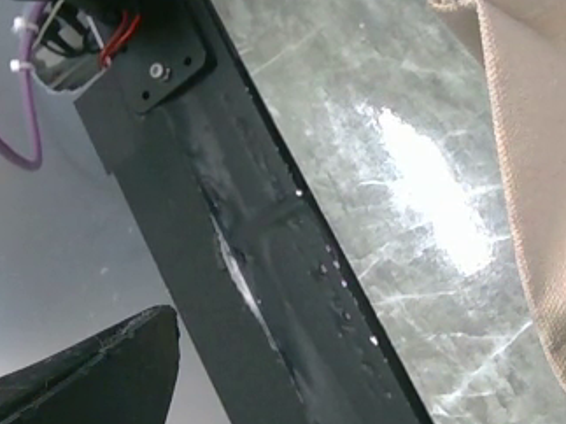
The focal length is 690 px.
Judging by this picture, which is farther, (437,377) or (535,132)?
(437,377)

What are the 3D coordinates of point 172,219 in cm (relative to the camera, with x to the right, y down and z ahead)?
(-7.3, 0.6, 48.5)

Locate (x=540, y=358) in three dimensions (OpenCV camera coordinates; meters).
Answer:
(0.140, 0.080, 0.358)

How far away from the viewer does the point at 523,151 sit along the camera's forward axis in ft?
0.41

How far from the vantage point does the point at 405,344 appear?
0.40 meters

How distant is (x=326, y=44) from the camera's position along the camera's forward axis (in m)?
0.44

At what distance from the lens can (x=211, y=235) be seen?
469 millimetres

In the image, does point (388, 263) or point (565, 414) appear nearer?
point (565, 414)

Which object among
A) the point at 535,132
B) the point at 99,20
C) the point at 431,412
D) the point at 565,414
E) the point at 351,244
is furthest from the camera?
the point at 99,20

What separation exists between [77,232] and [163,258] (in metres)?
0.08

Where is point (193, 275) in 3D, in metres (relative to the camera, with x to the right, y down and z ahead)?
(-0.058, 0.043, 0.474)

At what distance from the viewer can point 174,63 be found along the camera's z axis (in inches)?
19.20

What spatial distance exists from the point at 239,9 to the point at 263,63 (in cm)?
4.3

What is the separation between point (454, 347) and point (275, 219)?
0.14 metres

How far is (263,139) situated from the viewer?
45.6cm

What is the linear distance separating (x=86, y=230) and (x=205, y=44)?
16.2cm

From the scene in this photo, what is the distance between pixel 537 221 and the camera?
0.412 feet

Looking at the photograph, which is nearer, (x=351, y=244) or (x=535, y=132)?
(x=535, y=132)

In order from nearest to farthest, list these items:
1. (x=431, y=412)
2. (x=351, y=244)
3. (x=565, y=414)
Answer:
(x=565, y=414)
(x=431, y=412)
(x=351, y=244)

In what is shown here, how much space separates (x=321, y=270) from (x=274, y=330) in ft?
0.16

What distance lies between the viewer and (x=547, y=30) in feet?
0.46

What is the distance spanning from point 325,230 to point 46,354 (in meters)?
0.25

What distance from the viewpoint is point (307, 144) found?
44.1 cm
